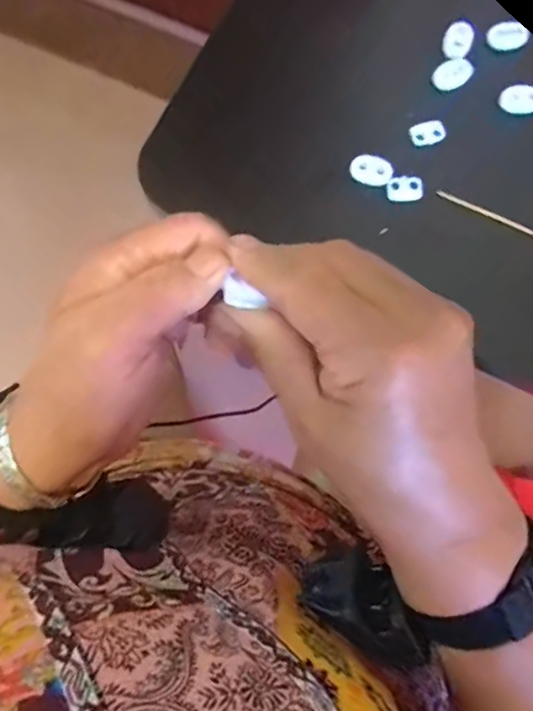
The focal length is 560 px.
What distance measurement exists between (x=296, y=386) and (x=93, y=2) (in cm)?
141.1

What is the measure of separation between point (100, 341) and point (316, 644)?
0.154 meters

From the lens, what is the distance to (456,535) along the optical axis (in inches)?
8.10

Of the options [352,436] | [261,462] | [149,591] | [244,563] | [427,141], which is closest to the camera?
[352,436]

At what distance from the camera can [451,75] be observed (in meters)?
0.320

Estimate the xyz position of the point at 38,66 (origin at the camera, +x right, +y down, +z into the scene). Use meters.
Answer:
(-0.566, -0.717, 1.379)

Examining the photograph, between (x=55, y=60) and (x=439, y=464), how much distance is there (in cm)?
153.2

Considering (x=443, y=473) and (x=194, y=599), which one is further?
(x=194, y=599)

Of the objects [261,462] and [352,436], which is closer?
[352,436]

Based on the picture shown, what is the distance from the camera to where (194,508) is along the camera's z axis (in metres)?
0.322

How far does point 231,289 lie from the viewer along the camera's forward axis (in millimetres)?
213

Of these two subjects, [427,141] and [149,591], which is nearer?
[149,591]

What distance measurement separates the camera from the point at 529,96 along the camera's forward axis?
0.314m

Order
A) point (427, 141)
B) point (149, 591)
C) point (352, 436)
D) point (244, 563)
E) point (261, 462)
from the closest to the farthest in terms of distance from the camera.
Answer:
point (352, 436)
point (149, 591)
point (244, 563)
point (427, 141)
point (261, 462)

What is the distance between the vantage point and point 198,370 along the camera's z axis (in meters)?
0.693

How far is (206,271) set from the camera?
0.212m

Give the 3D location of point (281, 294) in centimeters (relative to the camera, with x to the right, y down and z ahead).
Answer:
(0.5, -2.2, 19.9)

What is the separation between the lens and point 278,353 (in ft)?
0.688

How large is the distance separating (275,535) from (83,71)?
1.447 metres

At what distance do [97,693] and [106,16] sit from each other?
146.5 centimetres

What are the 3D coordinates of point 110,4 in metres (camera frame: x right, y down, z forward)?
(-0.366, -0.824, 1.304)

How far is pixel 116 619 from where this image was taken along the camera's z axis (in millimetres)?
210

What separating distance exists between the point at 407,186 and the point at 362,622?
222mm
